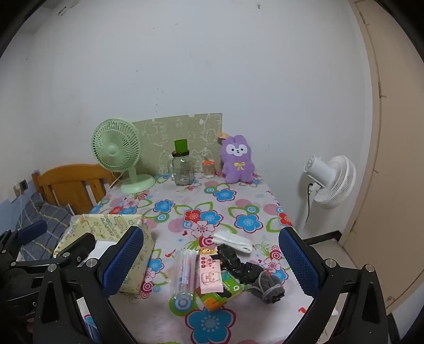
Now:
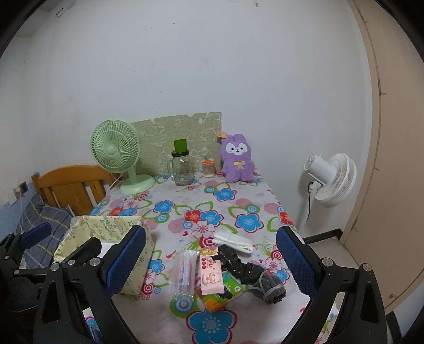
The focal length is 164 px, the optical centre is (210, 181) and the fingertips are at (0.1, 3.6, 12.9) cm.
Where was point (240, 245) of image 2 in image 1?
[239, 245]
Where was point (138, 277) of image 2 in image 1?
[138, 275]
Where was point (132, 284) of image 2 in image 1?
[131, 282]
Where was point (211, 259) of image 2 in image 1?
[210, 258]
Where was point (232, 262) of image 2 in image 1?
[231, 261]
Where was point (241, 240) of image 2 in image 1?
[240, 240]
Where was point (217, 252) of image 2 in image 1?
[216, 251]
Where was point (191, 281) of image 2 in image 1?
[190, 280]
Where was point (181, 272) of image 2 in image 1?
[181, 270]
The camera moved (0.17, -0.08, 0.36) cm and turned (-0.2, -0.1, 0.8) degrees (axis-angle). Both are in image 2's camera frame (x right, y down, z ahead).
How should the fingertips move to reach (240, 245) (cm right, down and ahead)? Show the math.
Same point in image 1: (239, 245)
Lens distortion: small
With the camera's turn undone = (239, 245) rotated by (0.2, 0.1, -0.8) degrees = (240, 244)
Shift in y = 244 - 245 = -1 px, too small to triangulate
Depth: about 30.8 cm
Right of the camera: about 5.9 cm
Down from the camera: about 12.9 cm
Offset = (right, down, depth) - fingertips = (5.9, 12.9, 30.8) - (0.1, 3.6, 12.9) = (5.8, 9.3, 17.9) cm
If I closed now, would that point be between the fingertips? no
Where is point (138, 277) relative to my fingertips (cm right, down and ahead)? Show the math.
Same point in image 1: (138, 275)
Lens distortion: too large to triangulate
Depth: about 25.3 cm
Right of the camera: about -13.9 cm
Down from the camera: about 18.5 cm
Offset = (right, down, depth) - fingertips = (-13.9, 18.5, 25.3) - (0.1, 3.6, 12.9) = (-14.0, 14.9, 12.4) cm
If I closed now, would that point be between the fingertips? no
